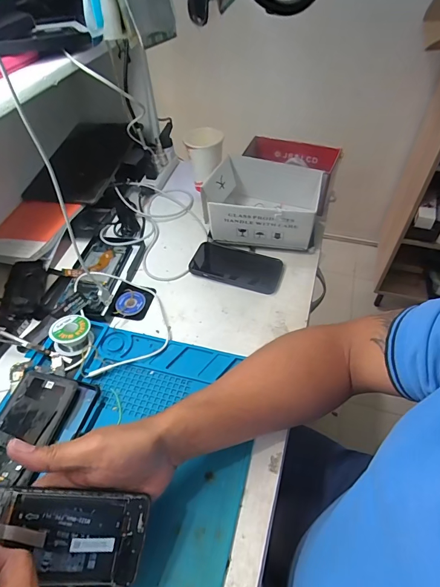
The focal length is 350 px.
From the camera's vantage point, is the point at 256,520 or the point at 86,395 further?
the point at 86,395

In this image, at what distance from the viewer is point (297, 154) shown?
701 mm

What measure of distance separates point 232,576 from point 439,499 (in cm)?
21.4

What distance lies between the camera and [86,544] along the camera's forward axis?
298 millimetres

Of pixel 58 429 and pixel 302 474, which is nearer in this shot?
pixel 58 429

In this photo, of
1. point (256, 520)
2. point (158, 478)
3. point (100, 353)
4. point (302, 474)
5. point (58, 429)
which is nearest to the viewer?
point (158, 478)

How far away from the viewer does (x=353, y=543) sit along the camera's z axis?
1.028ft

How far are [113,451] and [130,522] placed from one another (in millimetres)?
77

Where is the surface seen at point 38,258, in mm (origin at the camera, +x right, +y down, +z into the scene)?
(-303, -59, 582)

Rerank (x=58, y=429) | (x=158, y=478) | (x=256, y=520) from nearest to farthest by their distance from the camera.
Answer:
1. (x=158, y=478)
2. (x=256, y=520)
3. (x=58, y=429)

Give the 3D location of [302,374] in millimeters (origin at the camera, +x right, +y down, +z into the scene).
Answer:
(90, 88, 381)

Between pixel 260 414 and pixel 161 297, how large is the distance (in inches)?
10.75

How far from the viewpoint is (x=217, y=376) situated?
0.47 metres

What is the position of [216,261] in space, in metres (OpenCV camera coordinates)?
(-0.006, -0.061, 0.660)

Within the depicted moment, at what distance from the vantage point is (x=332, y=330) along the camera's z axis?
1.356 feet

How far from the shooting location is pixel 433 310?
13.21 inches

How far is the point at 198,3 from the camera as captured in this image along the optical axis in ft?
1.84

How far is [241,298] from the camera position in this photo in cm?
56.3

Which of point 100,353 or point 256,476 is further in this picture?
point 100,353

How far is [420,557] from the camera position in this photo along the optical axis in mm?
238

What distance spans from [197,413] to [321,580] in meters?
0.20

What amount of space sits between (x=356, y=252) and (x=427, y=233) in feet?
1.64

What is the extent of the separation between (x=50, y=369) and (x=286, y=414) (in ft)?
1.03
